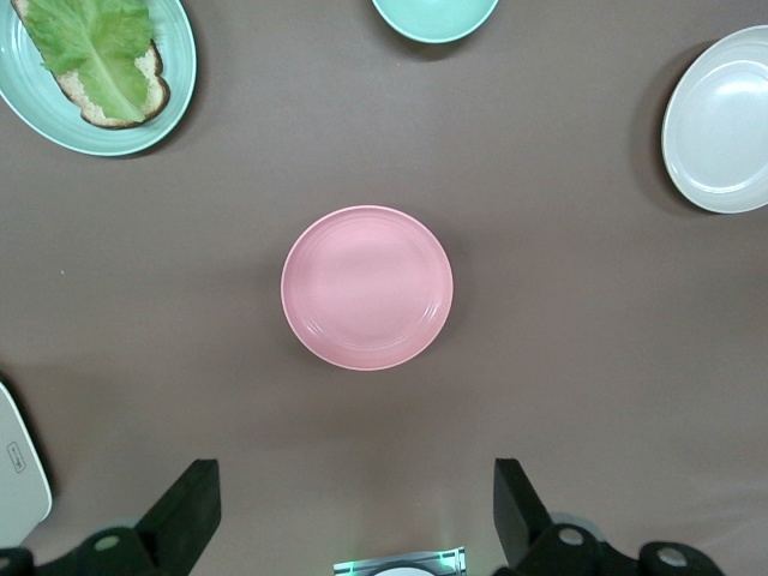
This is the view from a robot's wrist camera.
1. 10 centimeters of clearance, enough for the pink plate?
No.
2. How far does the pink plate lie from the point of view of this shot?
From the viewpoint of this photo, the pink plate is 55.8 centimeters away.
